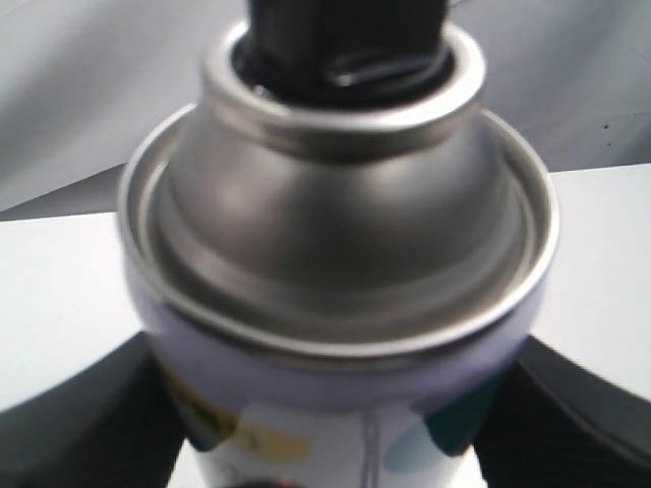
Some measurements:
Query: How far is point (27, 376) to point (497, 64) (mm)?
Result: ~689 millimetres
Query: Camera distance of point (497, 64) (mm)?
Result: Its depth is about 727 millimetres.
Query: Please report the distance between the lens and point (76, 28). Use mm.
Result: Close to 528 millimetres.
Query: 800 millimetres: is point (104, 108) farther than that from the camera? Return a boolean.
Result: False
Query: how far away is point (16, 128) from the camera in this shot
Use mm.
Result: Roughly 567 millimetres.
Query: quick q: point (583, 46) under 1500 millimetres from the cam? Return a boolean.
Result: True
